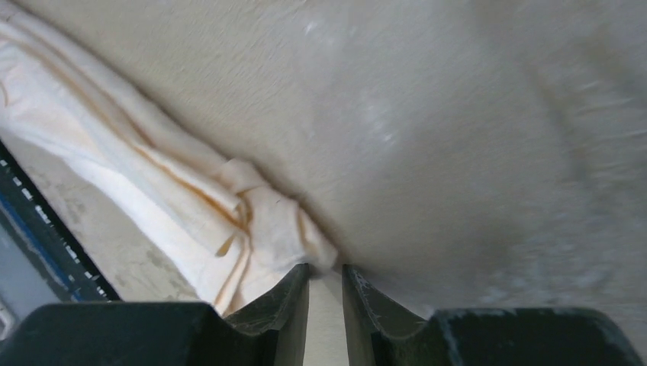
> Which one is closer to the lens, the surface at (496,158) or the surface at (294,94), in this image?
the surface at (496,158)
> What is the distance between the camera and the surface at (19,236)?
34.9 cm
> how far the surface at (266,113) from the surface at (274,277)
7.9 cm
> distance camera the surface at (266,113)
13.8 cm
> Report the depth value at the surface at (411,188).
12.1 cm
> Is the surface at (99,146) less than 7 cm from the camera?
no
